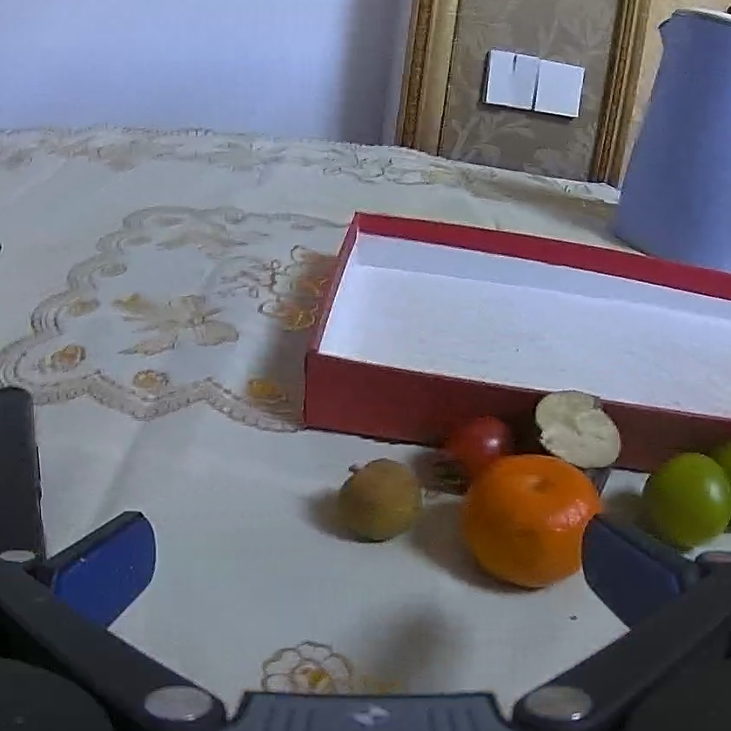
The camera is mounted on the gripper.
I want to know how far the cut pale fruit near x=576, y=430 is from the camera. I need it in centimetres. 22.4cm
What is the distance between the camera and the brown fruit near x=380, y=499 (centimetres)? 20.1cm
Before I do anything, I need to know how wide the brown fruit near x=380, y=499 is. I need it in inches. 1.1in
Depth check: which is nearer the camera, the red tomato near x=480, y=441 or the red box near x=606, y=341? the red tomato
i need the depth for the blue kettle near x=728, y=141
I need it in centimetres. 46.3cm
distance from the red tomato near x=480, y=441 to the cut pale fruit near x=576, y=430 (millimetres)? 35mm
